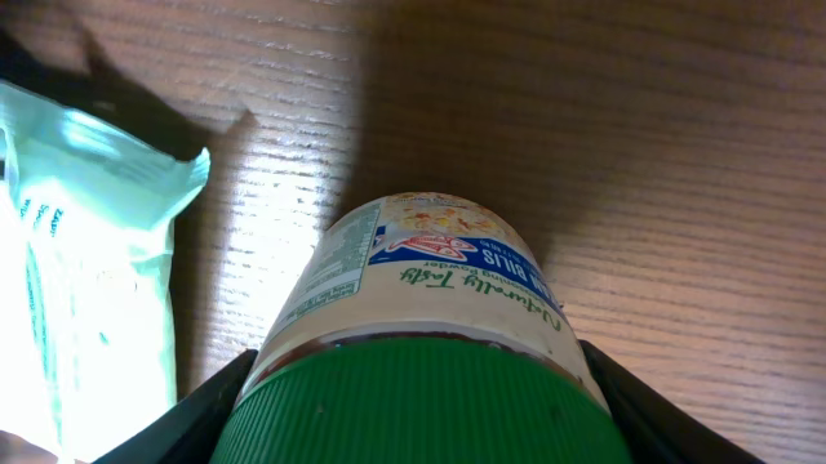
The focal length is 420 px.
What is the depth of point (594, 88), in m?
0.098
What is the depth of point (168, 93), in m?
0.102
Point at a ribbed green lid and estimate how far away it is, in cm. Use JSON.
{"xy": [394, 400], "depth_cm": 5.3}
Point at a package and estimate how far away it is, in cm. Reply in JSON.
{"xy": [98, 188], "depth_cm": 8.8}
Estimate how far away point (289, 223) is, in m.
0.115
